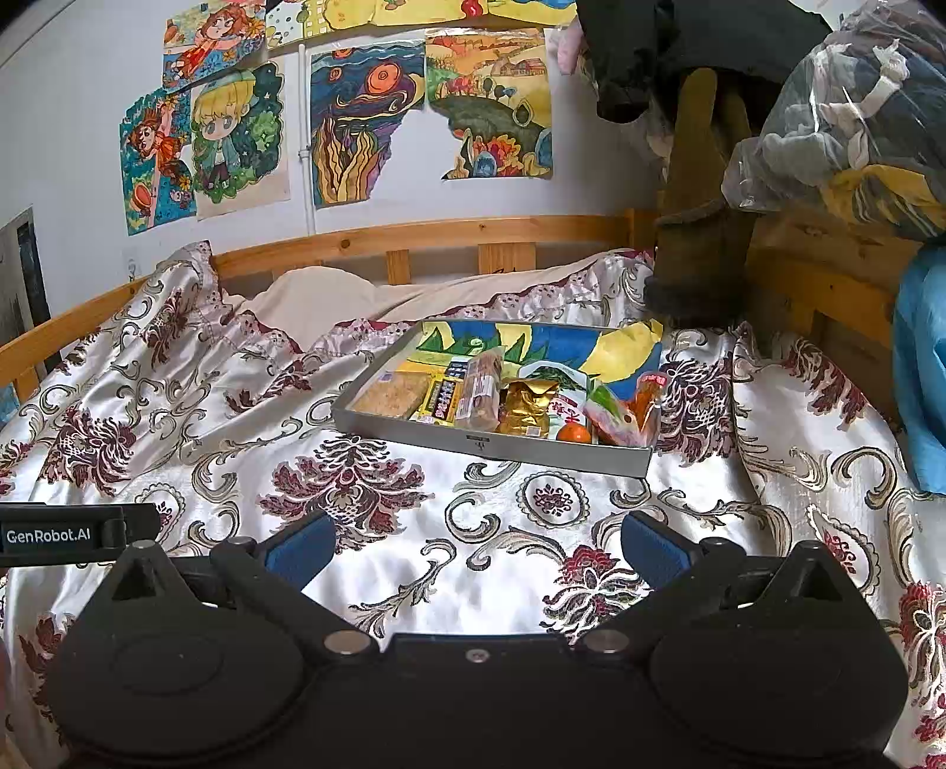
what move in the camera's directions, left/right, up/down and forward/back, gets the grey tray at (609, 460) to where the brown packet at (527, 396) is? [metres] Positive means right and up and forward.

-0.069, 0.061, 0.076

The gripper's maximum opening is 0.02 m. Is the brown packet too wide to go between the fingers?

Yes.

